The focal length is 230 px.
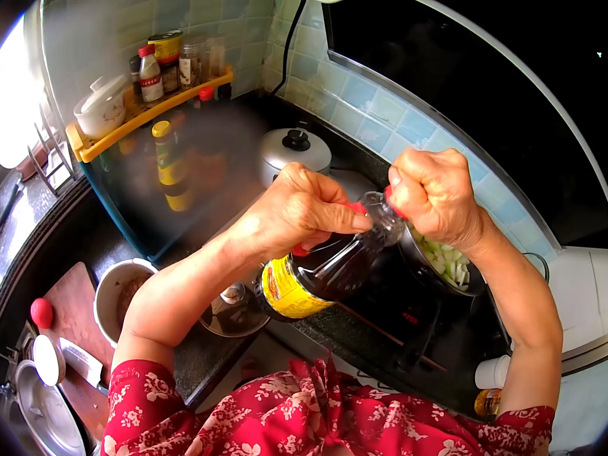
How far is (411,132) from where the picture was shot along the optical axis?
587 mm

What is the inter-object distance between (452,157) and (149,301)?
0.31 meters

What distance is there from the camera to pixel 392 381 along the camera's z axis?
1.483 ft

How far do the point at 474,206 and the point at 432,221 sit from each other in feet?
0.15

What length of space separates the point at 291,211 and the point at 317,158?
0.46 metres

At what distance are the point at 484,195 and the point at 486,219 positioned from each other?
552mm

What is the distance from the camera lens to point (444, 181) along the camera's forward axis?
13.7 cm

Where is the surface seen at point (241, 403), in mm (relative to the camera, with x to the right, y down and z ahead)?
(-61, 166, 170)

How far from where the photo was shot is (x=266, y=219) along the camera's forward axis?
0.17 m

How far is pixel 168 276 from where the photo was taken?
201 millimetres

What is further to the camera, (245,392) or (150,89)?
(150,89)

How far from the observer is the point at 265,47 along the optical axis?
611 mm

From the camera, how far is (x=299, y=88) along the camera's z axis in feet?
2.30

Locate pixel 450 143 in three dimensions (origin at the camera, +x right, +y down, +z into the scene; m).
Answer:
(0.411, -0.238, 0.530)

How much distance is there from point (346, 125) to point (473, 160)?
41.7cm

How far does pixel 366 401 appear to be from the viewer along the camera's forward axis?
184 millimetres

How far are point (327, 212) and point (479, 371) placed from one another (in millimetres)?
793

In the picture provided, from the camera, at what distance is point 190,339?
1.381 ft

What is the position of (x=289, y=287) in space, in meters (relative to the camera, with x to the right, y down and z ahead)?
(-0.017, 0.066, 0.254)
